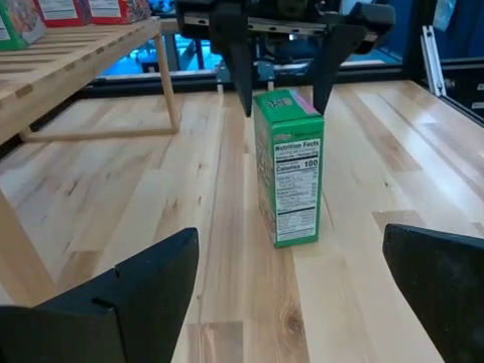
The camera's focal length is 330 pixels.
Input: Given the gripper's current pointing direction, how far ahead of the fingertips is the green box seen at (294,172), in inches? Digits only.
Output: 6.4
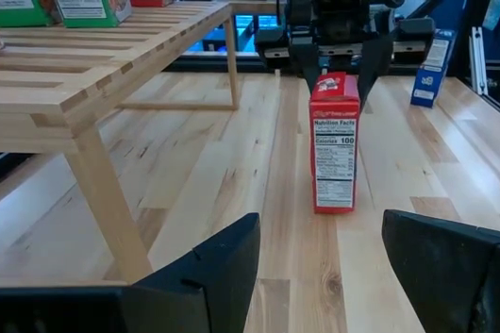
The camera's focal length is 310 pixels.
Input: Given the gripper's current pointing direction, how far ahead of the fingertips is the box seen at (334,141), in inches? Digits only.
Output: 7.0
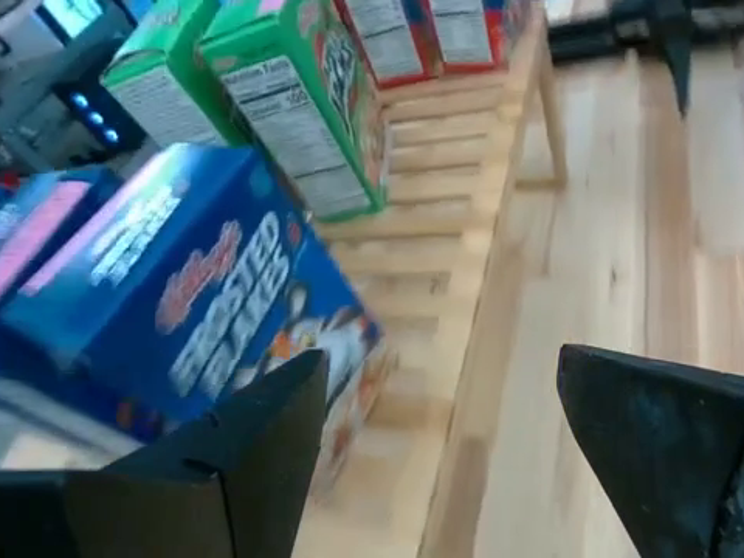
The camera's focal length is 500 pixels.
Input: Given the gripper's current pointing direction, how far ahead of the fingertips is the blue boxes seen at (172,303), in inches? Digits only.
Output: 1.1
